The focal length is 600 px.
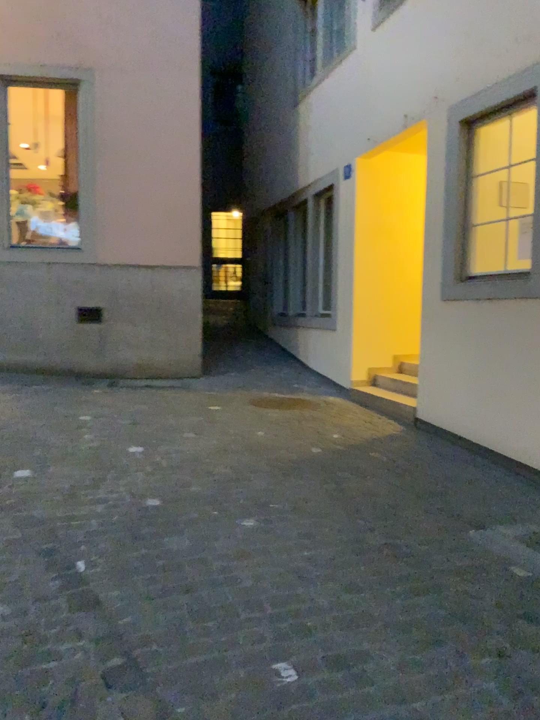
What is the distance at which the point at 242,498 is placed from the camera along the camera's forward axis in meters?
3.47

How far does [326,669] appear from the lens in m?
2.00

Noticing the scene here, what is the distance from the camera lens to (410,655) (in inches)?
82.8

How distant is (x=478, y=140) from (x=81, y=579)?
407 centimetres

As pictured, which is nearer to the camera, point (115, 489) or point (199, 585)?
point (199, 585)

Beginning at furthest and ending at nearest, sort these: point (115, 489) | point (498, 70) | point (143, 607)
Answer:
point (498, 70) > point (115, 489) > point (143, 607)

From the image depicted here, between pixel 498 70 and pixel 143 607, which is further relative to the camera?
pixel 498 70

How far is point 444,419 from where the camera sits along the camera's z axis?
4793 millimetres

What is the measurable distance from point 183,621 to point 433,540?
55.5 inches

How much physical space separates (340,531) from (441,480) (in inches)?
43.8

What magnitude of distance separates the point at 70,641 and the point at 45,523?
39.1 inches

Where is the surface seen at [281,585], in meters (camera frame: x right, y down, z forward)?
(0.05, 0.99, 2.55)

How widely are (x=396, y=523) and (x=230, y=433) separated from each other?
178 centimetres

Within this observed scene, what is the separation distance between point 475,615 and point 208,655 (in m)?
1.07

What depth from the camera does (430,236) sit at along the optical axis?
4840 millimetres

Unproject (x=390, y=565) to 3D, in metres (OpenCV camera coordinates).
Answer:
(0.56, 0.98, 2.76)

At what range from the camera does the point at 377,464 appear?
416 cm

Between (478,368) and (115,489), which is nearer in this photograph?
(115,489)

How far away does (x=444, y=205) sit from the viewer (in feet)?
15.5

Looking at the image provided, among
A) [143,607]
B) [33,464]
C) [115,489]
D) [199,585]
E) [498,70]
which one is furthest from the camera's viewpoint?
[498,70]

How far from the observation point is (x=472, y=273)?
471 cm

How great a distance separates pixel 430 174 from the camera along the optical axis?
4.82 meters

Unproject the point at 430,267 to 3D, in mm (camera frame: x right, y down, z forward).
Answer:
(1321, -695, 4898)
